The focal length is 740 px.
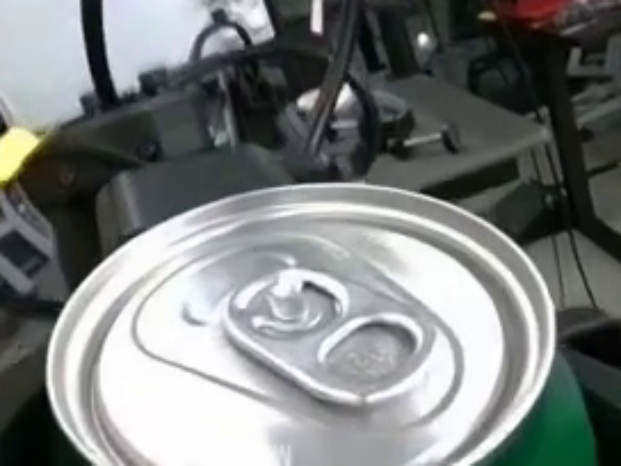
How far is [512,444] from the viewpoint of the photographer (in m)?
0.073

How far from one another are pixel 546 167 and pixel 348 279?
311.8cm

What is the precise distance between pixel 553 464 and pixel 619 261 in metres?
2.565

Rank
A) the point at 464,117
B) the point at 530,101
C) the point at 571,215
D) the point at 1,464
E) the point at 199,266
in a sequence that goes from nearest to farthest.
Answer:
the point at 1,464
the point at 199,266
the point at 464,117
the point at 571,215
the point at 530,101

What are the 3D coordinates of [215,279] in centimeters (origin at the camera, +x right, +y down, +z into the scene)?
(-1.2, 0.6, 9.1)

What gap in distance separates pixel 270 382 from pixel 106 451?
0.059 feet

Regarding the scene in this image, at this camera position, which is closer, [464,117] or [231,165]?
[231,165]

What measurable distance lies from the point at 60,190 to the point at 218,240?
0.147 meters

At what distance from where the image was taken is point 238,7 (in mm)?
3033

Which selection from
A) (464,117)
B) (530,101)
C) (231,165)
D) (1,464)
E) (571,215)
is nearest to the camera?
(1,464)

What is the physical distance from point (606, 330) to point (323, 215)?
123mm

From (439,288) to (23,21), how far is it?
124.60 inches

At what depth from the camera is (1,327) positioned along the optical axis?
319.4 cm

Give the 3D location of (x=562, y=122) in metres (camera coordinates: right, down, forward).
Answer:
(0.854, -0.378, 2.606)

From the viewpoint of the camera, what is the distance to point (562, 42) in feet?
7.504

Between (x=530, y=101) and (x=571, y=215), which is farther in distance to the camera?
(x=530, y=101)

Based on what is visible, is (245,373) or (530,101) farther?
(530,101)

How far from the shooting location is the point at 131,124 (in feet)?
0.754

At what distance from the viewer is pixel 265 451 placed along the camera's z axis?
0.071 m

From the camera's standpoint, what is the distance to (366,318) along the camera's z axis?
8.4 centimetres

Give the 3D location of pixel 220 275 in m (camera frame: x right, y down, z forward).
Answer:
(-0.011, 0.005, 0.092)

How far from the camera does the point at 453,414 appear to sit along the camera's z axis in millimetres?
73

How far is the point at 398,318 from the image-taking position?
0.083 metres
